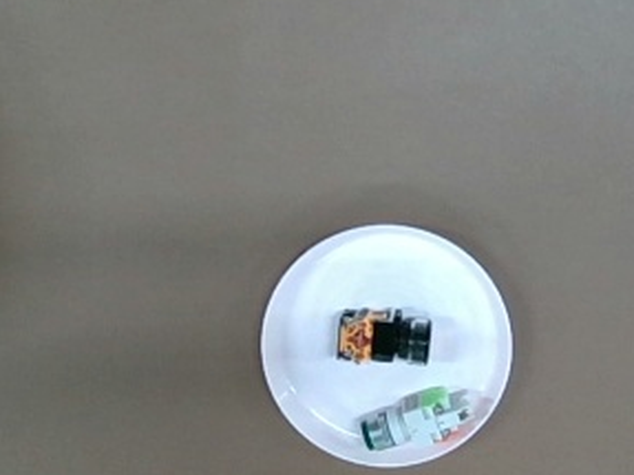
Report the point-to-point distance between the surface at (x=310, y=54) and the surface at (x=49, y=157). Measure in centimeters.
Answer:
I get 20.6 cm.
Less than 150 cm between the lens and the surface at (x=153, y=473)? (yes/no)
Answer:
yes
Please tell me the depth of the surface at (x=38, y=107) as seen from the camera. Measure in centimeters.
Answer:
It's about 64.9 cm away.
